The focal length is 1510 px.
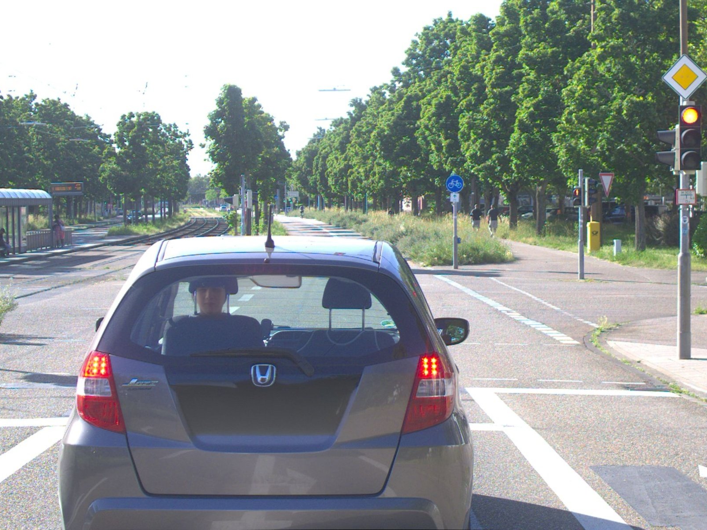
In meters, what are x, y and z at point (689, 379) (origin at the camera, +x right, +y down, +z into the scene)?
(3.79, 1.27, 17.01)

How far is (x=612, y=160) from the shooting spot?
179 ft

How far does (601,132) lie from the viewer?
54.9m

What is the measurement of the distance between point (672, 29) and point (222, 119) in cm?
1673

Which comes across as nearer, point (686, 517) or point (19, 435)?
point (686, 517)

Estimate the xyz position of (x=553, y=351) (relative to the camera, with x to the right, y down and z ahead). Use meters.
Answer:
(2.69, 1.17, 20.40)

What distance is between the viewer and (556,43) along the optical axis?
6473cm

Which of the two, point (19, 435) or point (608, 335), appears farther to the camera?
point (608, 335)

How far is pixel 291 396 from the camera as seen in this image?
5767mm

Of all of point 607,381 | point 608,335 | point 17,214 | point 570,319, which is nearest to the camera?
point 607,381

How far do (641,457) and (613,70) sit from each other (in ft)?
156

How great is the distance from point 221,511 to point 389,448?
2.23 feet

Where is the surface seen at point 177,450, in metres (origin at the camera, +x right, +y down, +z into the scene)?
(-0.66, 0.70, 5.72)

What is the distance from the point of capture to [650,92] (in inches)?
2080

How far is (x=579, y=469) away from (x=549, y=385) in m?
5.86

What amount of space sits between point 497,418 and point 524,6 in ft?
218

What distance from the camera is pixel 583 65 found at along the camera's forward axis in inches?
2245

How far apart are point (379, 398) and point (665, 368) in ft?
43.0

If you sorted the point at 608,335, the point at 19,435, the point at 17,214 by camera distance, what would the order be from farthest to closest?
the point at 17,214 > the point at 608,335 > the point at 19,435

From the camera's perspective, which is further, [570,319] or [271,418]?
[570,319]

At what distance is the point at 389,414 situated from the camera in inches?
226

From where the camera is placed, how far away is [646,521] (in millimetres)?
8239

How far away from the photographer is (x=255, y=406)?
18.7 ft
